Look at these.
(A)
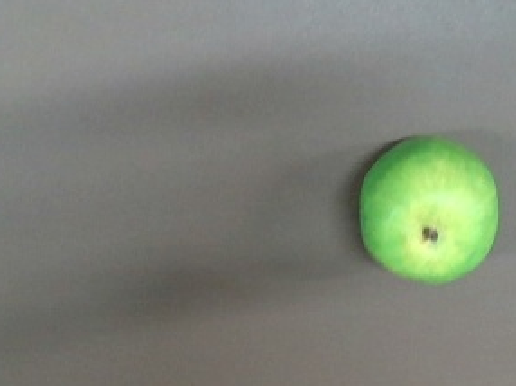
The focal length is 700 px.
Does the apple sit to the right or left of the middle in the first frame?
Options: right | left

right

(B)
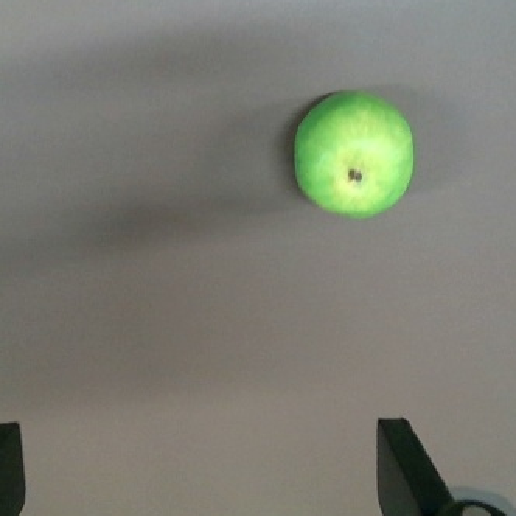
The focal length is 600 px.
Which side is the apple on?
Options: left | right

right

